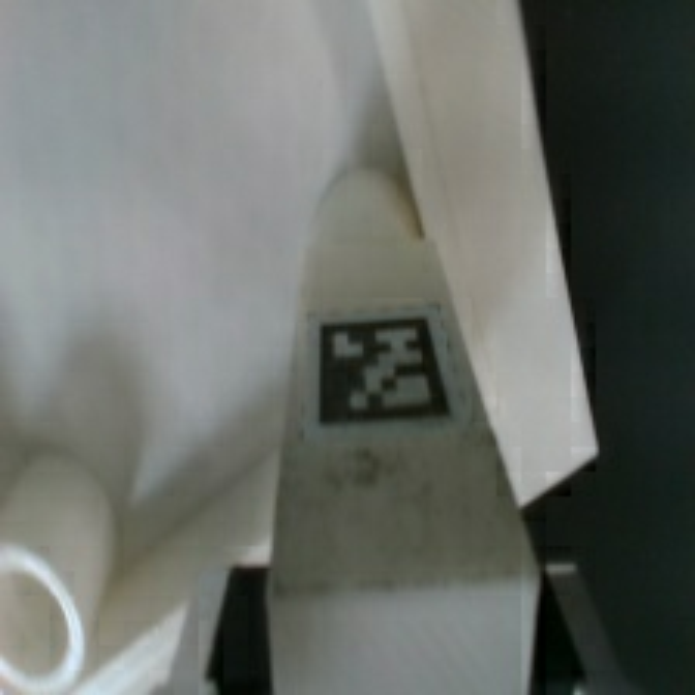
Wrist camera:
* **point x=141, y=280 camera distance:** 14.9 centimeters
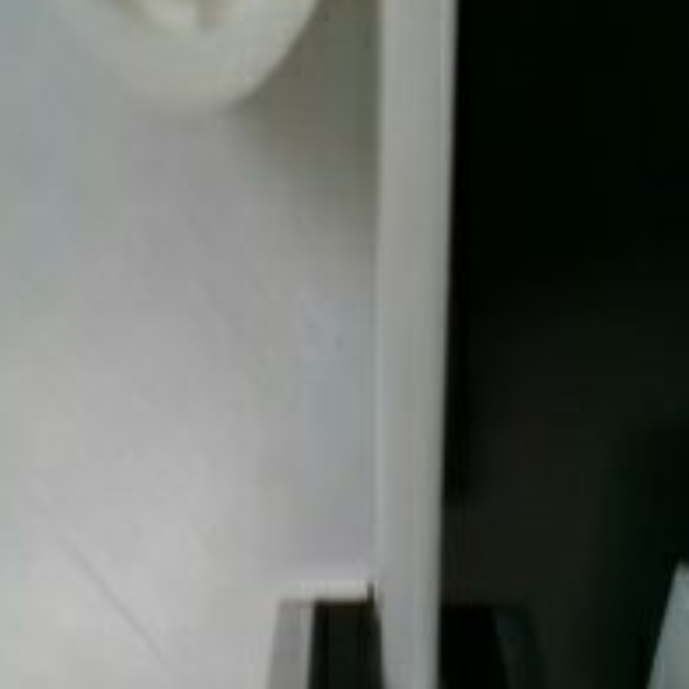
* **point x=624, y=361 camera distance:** 9.4 centimeters
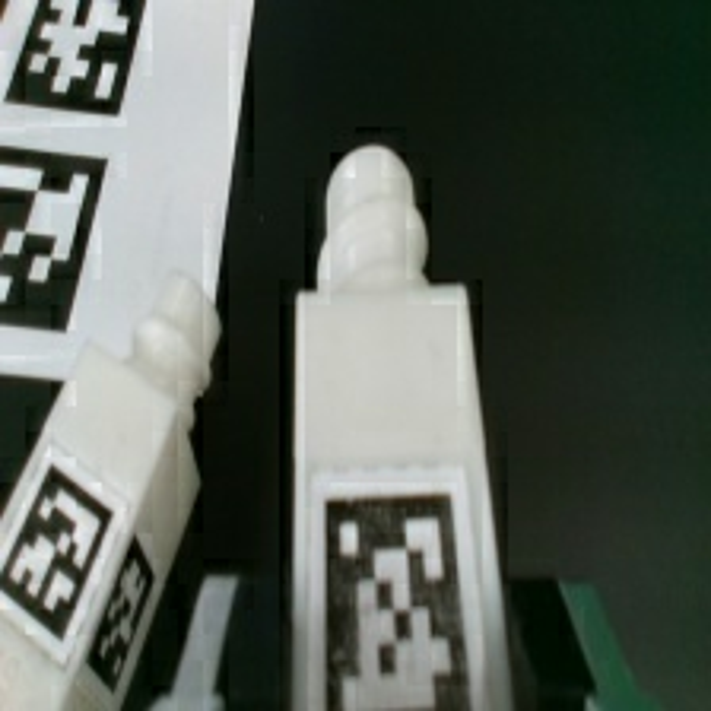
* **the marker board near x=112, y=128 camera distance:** 20.9 centimeters
